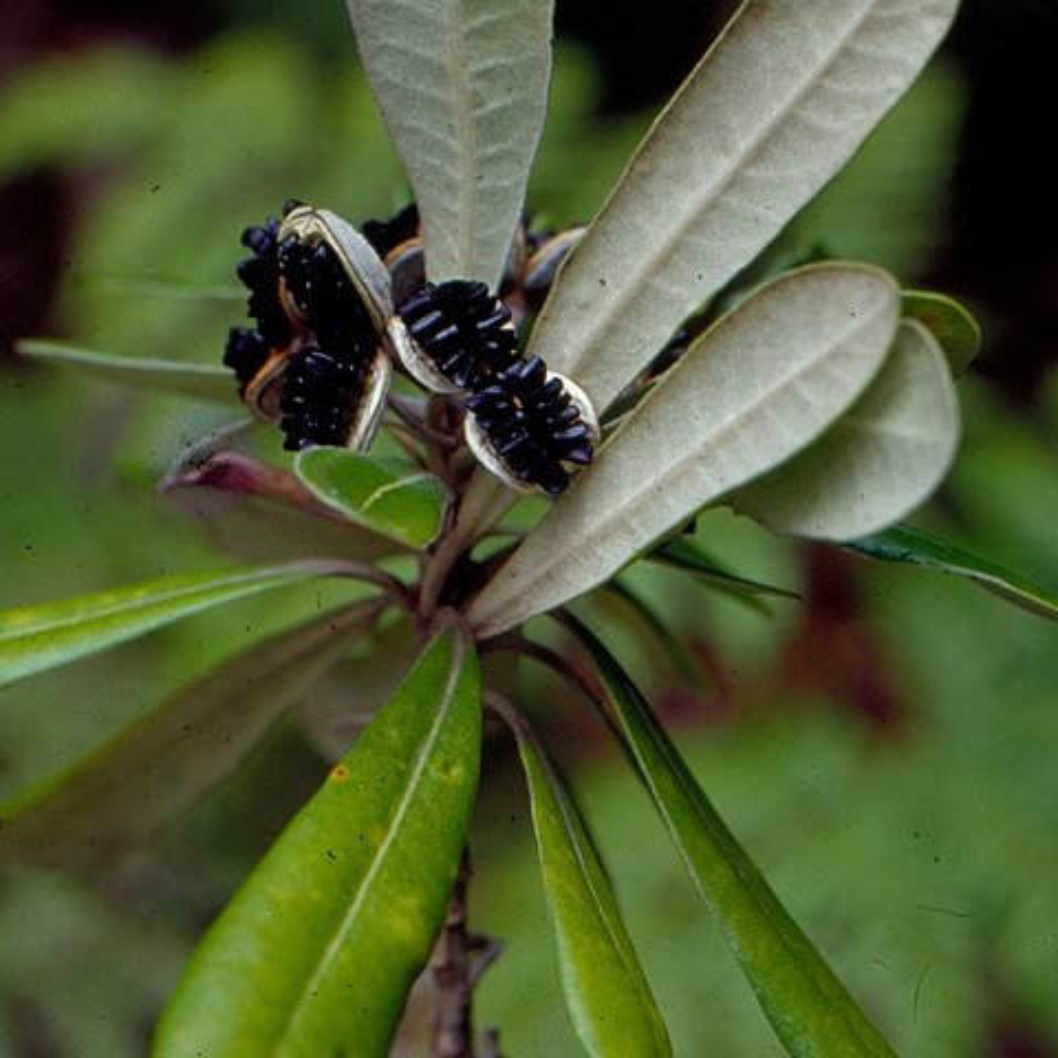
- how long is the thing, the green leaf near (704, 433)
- 6.6 cm
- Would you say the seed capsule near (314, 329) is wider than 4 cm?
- No
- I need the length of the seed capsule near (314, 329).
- 3.2 cm
